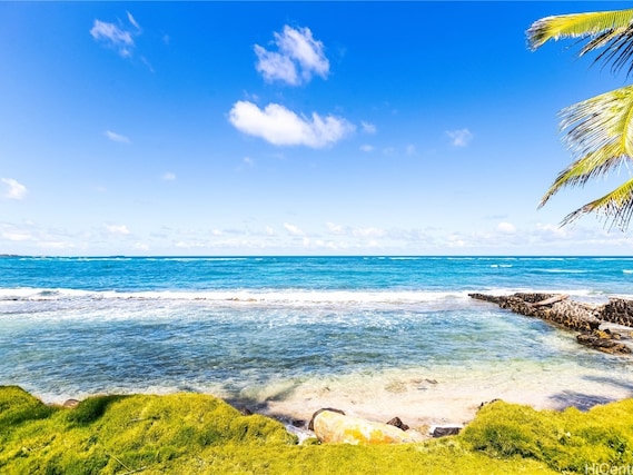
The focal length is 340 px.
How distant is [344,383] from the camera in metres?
8.83

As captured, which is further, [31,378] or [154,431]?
[31,378]

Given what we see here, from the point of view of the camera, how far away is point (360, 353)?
11.6 m

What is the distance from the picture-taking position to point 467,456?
330cm

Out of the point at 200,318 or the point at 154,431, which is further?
the point at 200,318

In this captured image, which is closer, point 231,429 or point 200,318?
point 231,429

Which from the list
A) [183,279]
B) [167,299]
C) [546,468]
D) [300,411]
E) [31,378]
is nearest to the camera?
[546,468]

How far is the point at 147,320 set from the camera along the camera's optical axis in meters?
17.6

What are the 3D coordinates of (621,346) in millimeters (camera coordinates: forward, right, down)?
(11739, 10763, 3854)

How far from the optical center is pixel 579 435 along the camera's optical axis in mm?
3384

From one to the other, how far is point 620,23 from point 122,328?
61.4 feet

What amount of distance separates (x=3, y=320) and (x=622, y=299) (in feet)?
104

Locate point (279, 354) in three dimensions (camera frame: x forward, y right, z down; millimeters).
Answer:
(11404, -1241, 3963)

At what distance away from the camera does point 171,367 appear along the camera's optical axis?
10.1 meters

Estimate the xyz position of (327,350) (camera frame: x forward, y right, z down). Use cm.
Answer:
(1177, 39, 398)

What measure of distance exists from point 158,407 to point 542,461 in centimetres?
416

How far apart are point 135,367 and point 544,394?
11.1 metres

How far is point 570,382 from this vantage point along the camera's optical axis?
28.5ft

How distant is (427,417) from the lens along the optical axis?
22.7 ft

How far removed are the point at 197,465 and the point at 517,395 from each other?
7.66 metres

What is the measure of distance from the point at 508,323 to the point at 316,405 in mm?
13875

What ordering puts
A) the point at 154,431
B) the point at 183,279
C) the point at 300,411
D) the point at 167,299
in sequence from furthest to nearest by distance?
the point at 183,279
the point at 167,299
the point at 300,411
the point at 154,431

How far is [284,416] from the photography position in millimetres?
7058
